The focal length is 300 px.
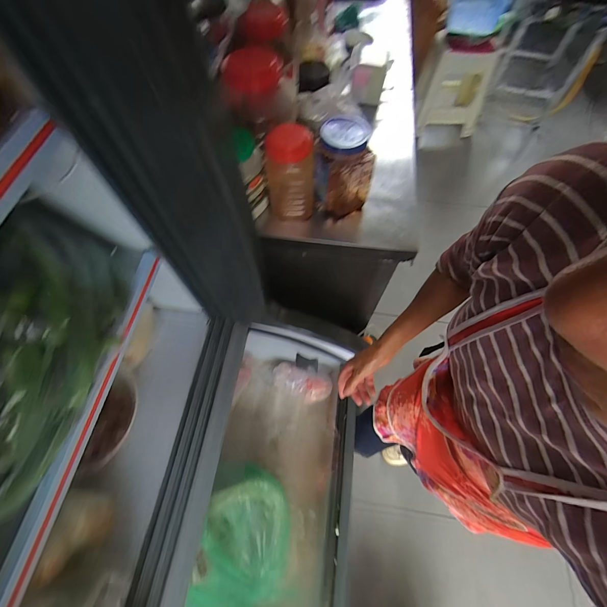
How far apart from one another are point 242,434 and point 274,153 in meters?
0.73

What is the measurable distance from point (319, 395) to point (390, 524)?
0.68 meters

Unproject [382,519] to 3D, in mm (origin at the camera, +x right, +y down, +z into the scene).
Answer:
(296, 806, 1114)

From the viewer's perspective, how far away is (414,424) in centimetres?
67.4

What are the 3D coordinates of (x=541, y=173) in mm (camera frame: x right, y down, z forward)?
(189, -103, 237)

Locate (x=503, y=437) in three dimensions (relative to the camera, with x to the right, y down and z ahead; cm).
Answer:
(17.3, 11.6, 25.9)

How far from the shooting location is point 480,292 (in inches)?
11.26

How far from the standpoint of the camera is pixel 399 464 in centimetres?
116.0

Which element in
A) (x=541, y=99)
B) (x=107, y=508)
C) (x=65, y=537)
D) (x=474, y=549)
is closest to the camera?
(x=65, y=537)

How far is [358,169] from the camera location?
627mm

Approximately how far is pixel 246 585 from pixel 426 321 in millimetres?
670

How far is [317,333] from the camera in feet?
2.35

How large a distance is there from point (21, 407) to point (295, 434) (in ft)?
2.32

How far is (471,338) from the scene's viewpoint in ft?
0.94

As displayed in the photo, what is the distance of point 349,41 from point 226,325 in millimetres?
1054

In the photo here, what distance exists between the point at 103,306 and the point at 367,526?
120.3 cm

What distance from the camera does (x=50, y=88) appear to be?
0.23 m

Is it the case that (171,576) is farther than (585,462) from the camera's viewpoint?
Yes

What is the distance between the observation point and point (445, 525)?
3.521 feet

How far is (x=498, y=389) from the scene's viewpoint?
10.18 inches

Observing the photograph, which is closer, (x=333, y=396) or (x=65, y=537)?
(x=65, y=537)

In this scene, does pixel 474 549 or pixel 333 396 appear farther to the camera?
pixel 474 549

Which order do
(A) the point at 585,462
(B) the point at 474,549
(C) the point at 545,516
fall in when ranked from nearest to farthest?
(A) the point at 585,462, (C) the point at 545,516, (B) the point at 474,549
